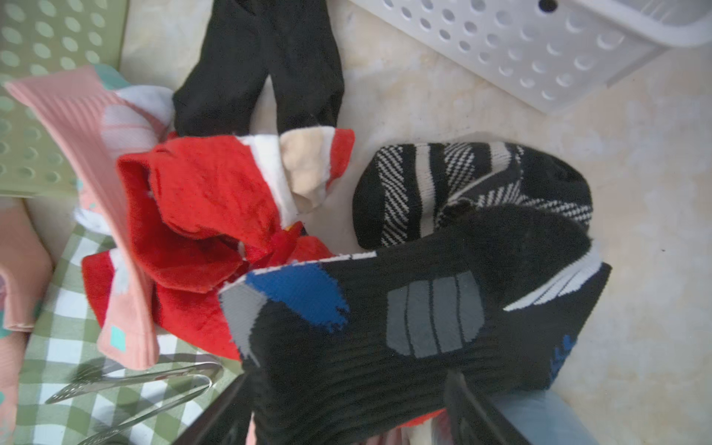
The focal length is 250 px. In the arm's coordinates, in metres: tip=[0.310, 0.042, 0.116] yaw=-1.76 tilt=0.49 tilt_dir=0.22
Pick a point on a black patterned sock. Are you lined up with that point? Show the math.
Black patterned sock: pixel (424, 183)
Where the gripper would land: (379, 303)
Gap right in the picture ~ 0.031 m
Gap up in the picture ~ 0.084 m
Picture right, in the arm's axes = (cos(yaw), sin(yaw)) = (cos(-1.76), sin(-1.76)) = (-0.188, -0.982)
Picture up, in the arm's axes = (-sin(yaw), cos(yaw)) = (0.982, -0.188)
Move = gap right * picture right + gap up * picture up = 0.031 * (-0.188, -0.982) + 0.084 * (0.982, -0.188) = (0.077, -0.046) m
Target = tip + move = (0.310, 0.042) + (0.077, -0.046) = (0.387, -0.004) m
Distance to move = sqrt(0.077**2 + (-0.046)**2) = 0.090 m
Lined up (within 0.02 m)? 0.090 >= 0.02, so no
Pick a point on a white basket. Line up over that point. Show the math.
White basket: pixel (550, 56)
Where the gripper would land: (379, 303)
Gap right in the picture ~ 0.090 m
Gap up in the picture ~ 0.136 m
Picture right, in the arm's axes = (cos(yaw), sin(yaw)) = (cos(-1.76), sin(-1.76)) = (-0.188, -0.982)
Picture up, in the arm's axes = (-sin(yaw), cos(yaw)) = (0.982, -0.188)
Move = gap right * picture right + gap up * picture up = 0.090 * (-0.188, -0.982) + 0.136 * (0.982, -0.188) = (0.117, -0.114) m
Target = tip + move = (0.310, 0.042) + (0.117, -0.114) = (0.427, -0.072) m
Distance to move = sqrt(0.117**2 + (-0.114)**2) = 0.163 m
Lined up before the move (within 0.02 m)? 0.163 >= 0.02, so no
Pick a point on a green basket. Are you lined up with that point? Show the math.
Green basket: pixel (55, 34)
Where the gripper would land: (379, 303)
Gap right in the picture ~ -0.246 m
Gap up in the picture ~ 0.192 m
Picture right, in the arm's axes = (cos(yaw), sin(yaw)) = (cos(-1.76), sin(-1.76)) = (-0.188, -0.982)
Picture up, in the arm's axes = (-sin(yaw), cos(yaw)) = (0.982, -0.188)
Move = gap right * picture right + gap up * picture up = -0.246 * (-0.188, -0.982) + 0.192 * (0.982, -0.188) = (0.235, 0.205) m
Target = tip + move = (0.310, 0.042) + (0.235, 0.205) = (0.545, 0.247) m
Distance to move = sqrt(0.235**2 + 0.205**2) = 0.312 m
Lined up (within 0.02 m)? 0.312 >= 0.02, so no
